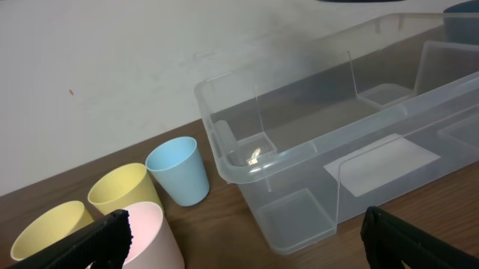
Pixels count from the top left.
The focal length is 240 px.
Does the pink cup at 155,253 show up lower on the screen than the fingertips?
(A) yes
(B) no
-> A
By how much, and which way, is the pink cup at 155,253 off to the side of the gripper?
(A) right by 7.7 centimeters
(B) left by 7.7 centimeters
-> B
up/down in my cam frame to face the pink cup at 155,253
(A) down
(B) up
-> A
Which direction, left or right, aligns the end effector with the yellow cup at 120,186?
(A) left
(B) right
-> A
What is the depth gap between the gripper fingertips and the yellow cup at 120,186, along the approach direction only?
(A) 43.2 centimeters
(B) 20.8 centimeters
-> B
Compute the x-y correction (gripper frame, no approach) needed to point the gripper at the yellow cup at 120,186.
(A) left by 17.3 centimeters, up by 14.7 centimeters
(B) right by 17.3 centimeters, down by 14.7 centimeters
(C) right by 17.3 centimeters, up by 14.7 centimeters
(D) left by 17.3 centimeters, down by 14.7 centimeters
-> D
